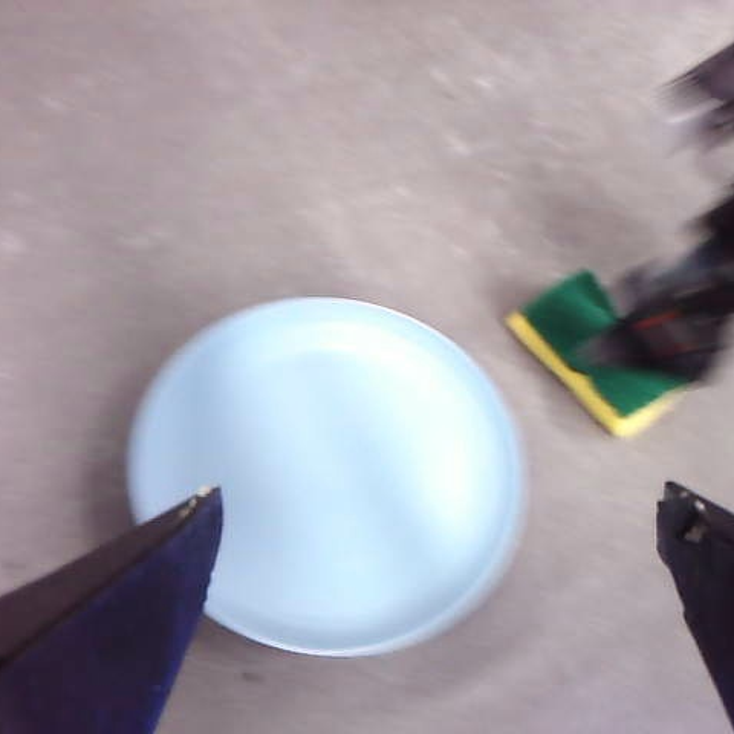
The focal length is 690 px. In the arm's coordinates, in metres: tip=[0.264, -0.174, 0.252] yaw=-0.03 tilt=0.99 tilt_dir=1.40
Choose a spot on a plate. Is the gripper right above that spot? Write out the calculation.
Plate: at (326, 467)
Where the gripper would land: (335, 721)
Offset right in the image ≈ -0.018 m
Offset up in the image ≈ 0.123 m
Image right, in the arm's axes = (cos(yaw), sin(yaw)) = (cos(-0.03), sin(-0.03)) = (1.000, -0.030)
Image up, in the arm's axes = (-sin(yaw), cos(yaw)) = (0.030, 1.000)
Move = offset right * image right + offset up * image up = -0.018 * (1.000, -0.030) + 0.123 * (0.030, 1.000) = (-0.014, 0.124) m
Goal = tip + move = (0.264, -0.174) + (-0.014, 0.124) = (0.250, -0.050) m
Length of the move = sqrt((-0.014)^2 + 0.124^2) = 0.125 m
Lined up (within 0.02 m)? 0.125 >= 0.02, so no
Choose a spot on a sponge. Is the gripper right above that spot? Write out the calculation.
Sponge: at (569, 315)
Where the gripper would land: (335, 721)
Offset right in the image ≈ 0.124 m
Offset up in the image ≈ 0.231 m
Image right, in the arm's axes = (cos(yaw), sin(yaw)) = (cos(-0.03), sin(-0.03)) = (1.000, -0.030)
Image up, in the arm's axes = (-sin(yaw), cos(yaw)) = (0.030, 1.000)
Move = offset right * image right + offset up * image up = 0.124 * (1.000, -0.030) + 0.231 * (0.030, 1.000) = (0.131, 0.227) m
Goal = tip + move = (0.264, -0.174) + (0.131, 0.227) = (0.395, 0.053) m
Length of the move = sqrt(0.131^2 + 0.227^2) = 0.262 m
Lined up (within 0.02 m)? 0.262 >= 0.02, so no
